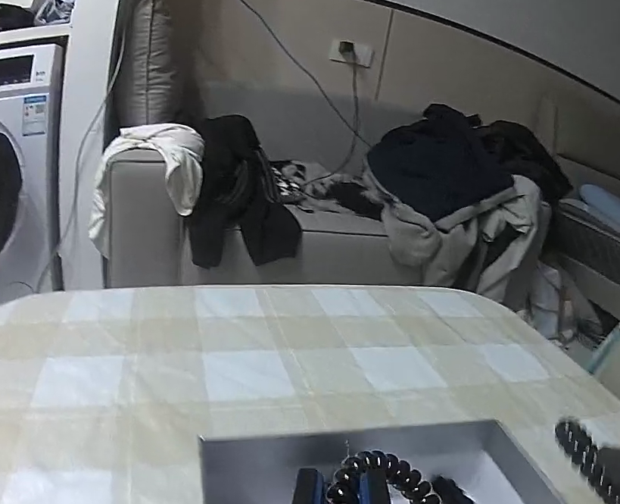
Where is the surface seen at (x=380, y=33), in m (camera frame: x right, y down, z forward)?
(0.277, -0.958, 1.845)

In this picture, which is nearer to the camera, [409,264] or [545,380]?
[545,380]

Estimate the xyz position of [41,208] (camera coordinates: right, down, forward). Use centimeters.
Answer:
(-74.6, -16.2, 115.6)

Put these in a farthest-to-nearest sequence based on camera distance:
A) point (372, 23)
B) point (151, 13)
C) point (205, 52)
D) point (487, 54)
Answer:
point (487, 54), point (372, 23), point (205, 52), point (151, 13)

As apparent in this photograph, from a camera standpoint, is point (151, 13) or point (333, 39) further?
point (333, 39)

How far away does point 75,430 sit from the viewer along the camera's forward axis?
11.46 inches

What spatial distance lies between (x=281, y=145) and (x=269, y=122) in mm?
100

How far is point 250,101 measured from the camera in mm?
1664

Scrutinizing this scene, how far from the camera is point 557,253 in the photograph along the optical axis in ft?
6.615

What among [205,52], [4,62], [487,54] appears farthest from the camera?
[487,54]

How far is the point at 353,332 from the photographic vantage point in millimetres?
494

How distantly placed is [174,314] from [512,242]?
121.4cm

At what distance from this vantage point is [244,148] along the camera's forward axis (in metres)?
1.383

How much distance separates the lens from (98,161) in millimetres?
1206

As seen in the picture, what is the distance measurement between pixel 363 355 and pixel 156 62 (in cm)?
117.7

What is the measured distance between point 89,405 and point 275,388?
0.510 feet

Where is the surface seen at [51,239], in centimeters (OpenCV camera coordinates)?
(-74.7, -7.7, 121.8)

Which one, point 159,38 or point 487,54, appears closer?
point 159,38

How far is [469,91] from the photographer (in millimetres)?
2029

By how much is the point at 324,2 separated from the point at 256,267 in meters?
1.235

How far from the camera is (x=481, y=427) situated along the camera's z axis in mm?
258

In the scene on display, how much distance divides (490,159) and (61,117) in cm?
126.5

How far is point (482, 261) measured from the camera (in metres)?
1.407
